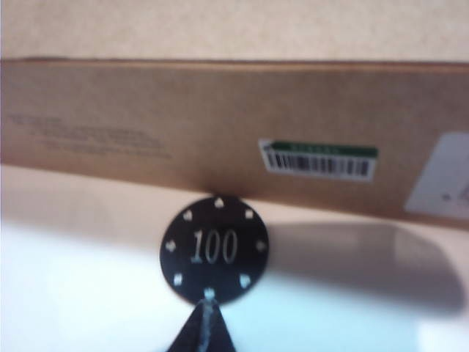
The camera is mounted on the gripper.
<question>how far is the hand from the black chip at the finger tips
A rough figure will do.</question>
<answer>23 millimetres.</answer>
